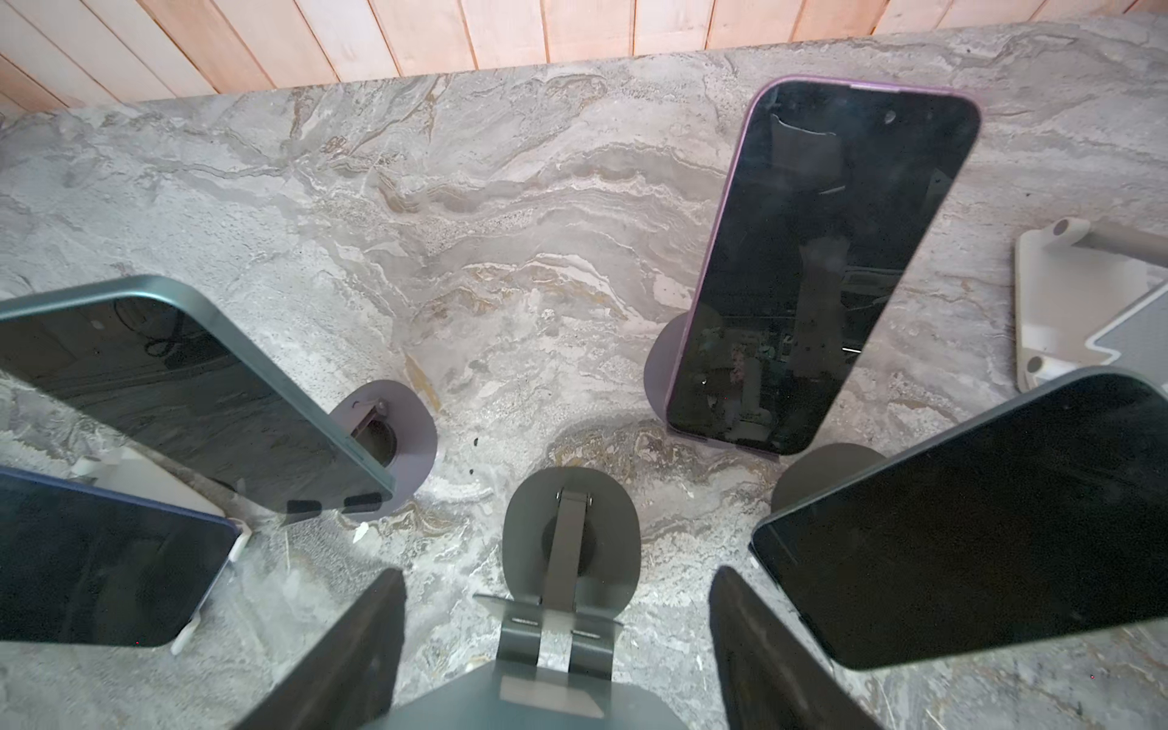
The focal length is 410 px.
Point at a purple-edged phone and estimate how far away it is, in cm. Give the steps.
Pixel: (111, 564)
Edges: (113, 645), (120, 494)
Span in the image = sqrt((120 - 113)**2 + (645 - 494)**2) = 151 px
True span ~ 8.1 cm
Depth = focal length * true span / span in the image = 410 * 8.1 / 151 = 22.0 cm
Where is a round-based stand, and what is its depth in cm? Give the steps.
Pixel: (809, 469)
Edges: (773, 491), (868, 447)
Span in the image = sqrt((868 - 773)**2 + (491 - 447)**2) = 105 px
True span ~ 6.1 cm
Depth = focal length * true span / span in the image = 410 * 6.1 / 105 = 23.8 cm
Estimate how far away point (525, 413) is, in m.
0.271
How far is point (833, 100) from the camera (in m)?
0.132
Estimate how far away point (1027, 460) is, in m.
0.141
